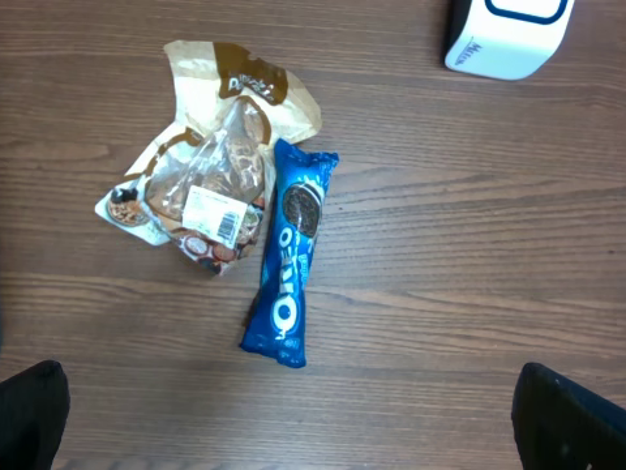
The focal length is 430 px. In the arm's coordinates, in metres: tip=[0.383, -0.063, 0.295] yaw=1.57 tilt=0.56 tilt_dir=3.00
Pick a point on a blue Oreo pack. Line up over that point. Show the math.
Blue Oreo pack: at (275, 332)
Where the gripper would land: (253, 302)
Offset right in the image ≈ 0.018 m
Offset up in the image ≈ -0.023 m
Image right, in the arm's axes = (cos(yaw), sin(yaw)) = (cos(1.57), sin(1.57)) = (0.001, 1.000)
Image up, in the arm's axes = (-sin(yaw), cos(yaw)) = (-1.000, 0.001)
Move = offset right · image right + offset up · image up = 0.018 · (0.001, 1.000) + (-0.023) · (-1.000, 0.001) = (0.023, 0.018) m
New position = tip + move = (0.383, -0.063) + (0.023, 0.018) = (0.406, -0.045) m
Distance to move = √(0.023² + 0.018²) = 0.029 m
Lined up already (within 0.02 m)? 0.029 ≥ 0.02, so no
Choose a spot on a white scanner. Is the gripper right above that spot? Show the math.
White scanner: at (507, 31)
Where the gripper would land: (253, 302)
Offset right in the image ≈ 0.217 m
Offset up in the image ≈ 0.240 m
Image right, in the arm's axes = (cos(yaw), sin(yaw)) = (cos(1.57), sin(1.57)) = (0.001, 1.000)
Image up, in the arm's axes = (-sin(yaw), cos(yaw)) = (-1.000, 0.001)
Move = offset right · image right + offset up · image up = 0.217 · (0.001, 1.000) + 0.240 · (-1.000, 0.001) = (-0.240, 0.217) m
New position = tip + move = (0.383, -0.063) + (-0.240, 0.217) = (0.143, 0.154) m
Distance to move = √((-0.240)² + 0.217²) = 0.324 m
Lined up (within 0.02 m)? 0.324 ≥ 0.02, so no
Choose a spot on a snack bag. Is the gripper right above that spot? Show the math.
Snack bag: at (192, 195)
Where the gripper would land: (253, 302)
Offset right in the image ≈ -0.053 m
Offset up in the image ≈ 0.090 m
Image right, in the arm's axes = (cos(yaw), sin(yaw)) = (cos(1.57), sin(1.57)) = (0.001, 1.000)
Image up, in the arm's axes = (-sin(yaw), cos(yaw)) = (-1.000, 0.001)
Move = offset right · image right + offset up · image up = -0.053 · (0.001, 1.000) + 0.090 · (-1.000, 0.001) = (-0.090, -0.053) m
New position = tip + move = (0.383, -0.063) + (-0.090, -0.053) = (0.293, -0.116) m
Distance to move = √((-0.090)² + (-0.053)²) = 0.104 m
Lined up (within 0.02 m)? 0.104 ≥ 0.02, so no
